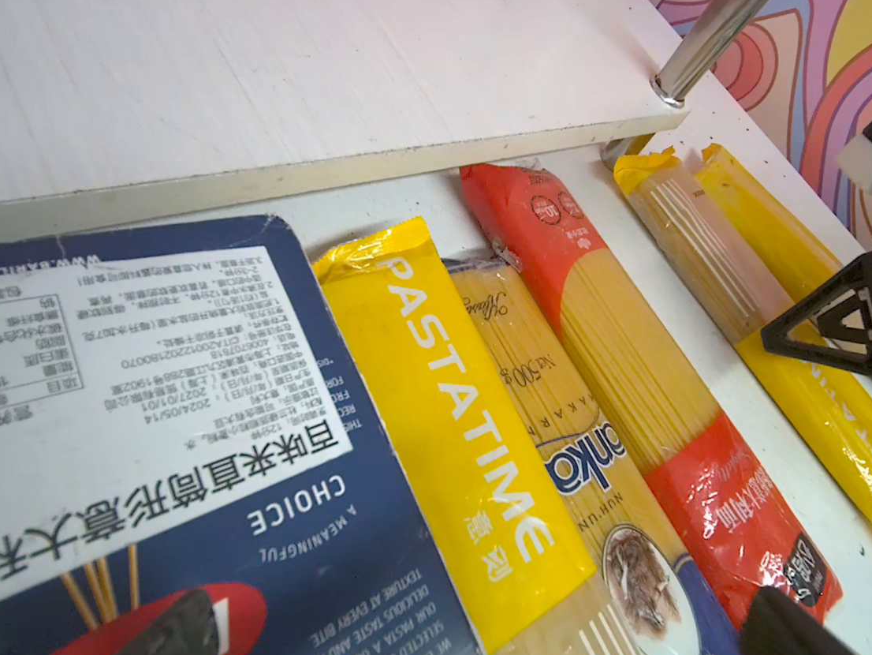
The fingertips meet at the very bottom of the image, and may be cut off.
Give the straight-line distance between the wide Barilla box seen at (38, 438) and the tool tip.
9.7 centimeters

